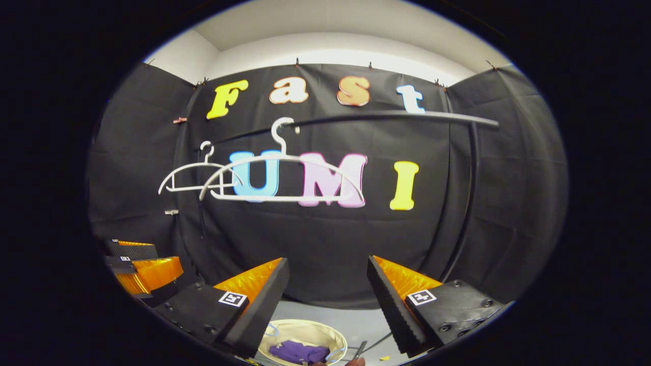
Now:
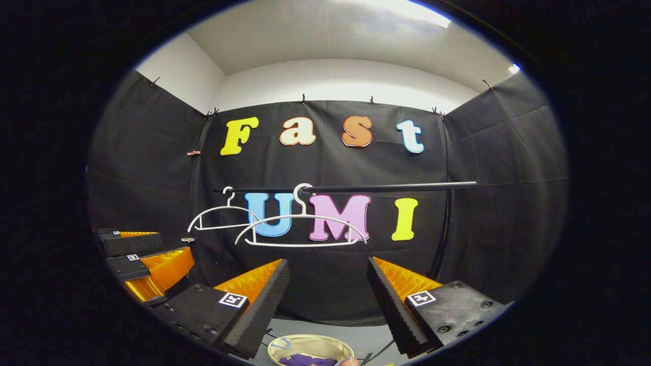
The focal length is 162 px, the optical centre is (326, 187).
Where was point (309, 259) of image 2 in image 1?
[298, 228]
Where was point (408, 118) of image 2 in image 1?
[409, 83]
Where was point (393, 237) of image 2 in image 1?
[392, 205]
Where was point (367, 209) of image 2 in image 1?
[363, 171]
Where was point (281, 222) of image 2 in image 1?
[267, 184]
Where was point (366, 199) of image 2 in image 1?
[362, 159]
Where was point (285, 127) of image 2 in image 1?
[275, 87]
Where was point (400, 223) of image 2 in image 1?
[399, 190]
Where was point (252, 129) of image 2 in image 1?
[241, 91]
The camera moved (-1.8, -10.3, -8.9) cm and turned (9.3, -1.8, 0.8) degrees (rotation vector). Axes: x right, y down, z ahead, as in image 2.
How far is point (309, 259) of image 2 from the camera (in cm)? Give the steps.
Match in image 1: (298, 228)
Lens distortion: too large to triangulate
Depth by eye ≈ 87.4 cm
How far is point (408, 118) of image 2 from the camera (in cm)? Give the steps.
Match in image 1: (409, 83)
Lens distortion: too large to triangulate
Depth by eye ≈ 98.6 cm
